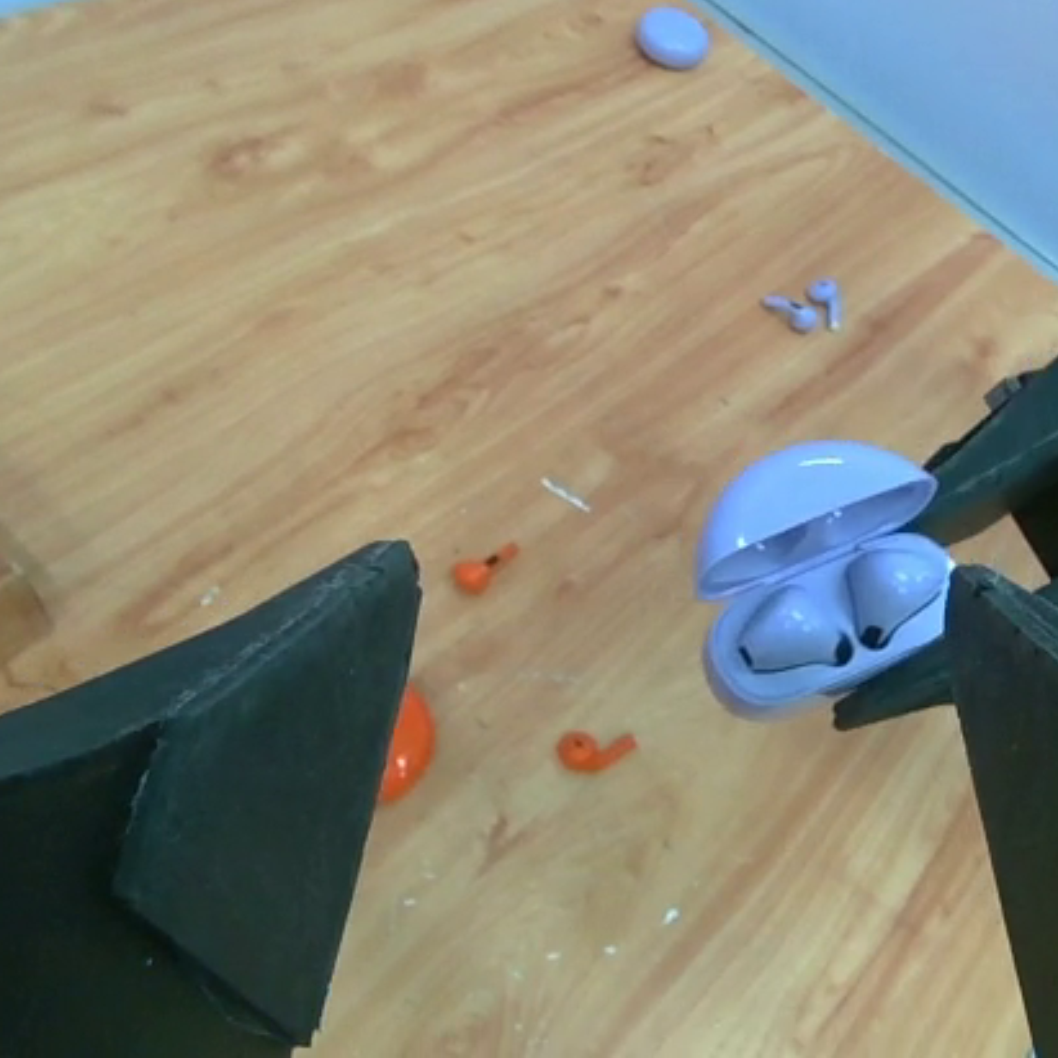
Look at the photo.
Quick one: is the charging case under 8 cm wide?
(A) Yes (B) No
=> A
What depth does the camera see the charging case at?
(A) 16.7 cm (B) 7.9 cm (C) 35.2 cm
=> A
